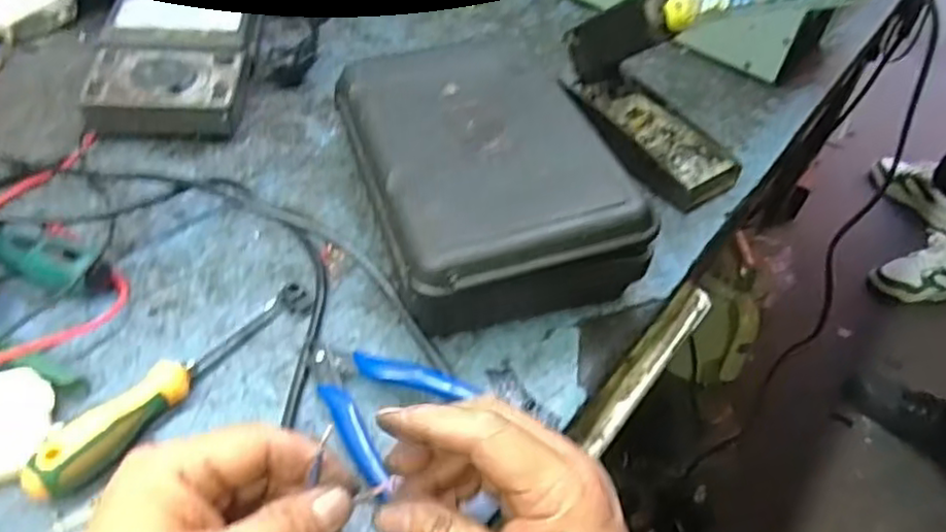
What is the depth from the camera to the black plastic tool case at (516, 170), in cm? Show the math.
Edges: (455, 44), (547, 313)
Actual size parallel to the image plane ~ 19.8 cm
Size in pixels = sqrt((547 - 455)**2 + (313 - 44)**2) = 284 px
Focal length ~ 720 px
Distance = focal length * actual size / size in pixels = 720 * 19.8 / 284 = 50.2 cm
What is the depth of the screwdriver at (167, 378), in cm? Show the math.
Edges: (22, 490), (310, 301)
Actual size parallel to the image plane ~ 19.3 cm
Size in pixels = sqrt((310 - 22)**2 + (490 - 301)**2) = 344 px
Distance = focal length * actual size / size in pixels = 720 * 19.3 / 344 = 40.4 cm
